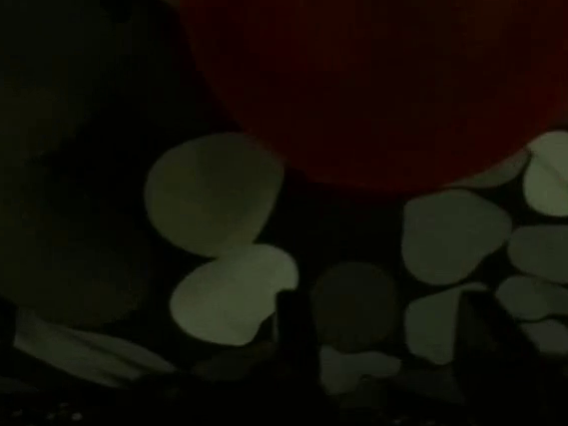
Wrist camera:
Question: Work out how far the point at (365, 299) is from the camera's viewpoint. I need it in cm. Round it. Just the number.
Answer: 33

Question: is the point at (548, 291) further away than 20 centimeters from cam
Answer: yep

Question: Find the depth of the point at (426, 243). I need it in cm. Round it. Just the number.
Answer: 32

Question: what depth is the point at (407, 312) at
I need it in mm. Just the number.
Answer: 344

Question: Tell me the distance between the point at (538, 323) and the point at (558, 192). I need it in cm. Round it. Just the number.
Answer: 8

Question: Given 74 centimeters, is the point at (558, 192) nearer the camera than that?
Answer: yep

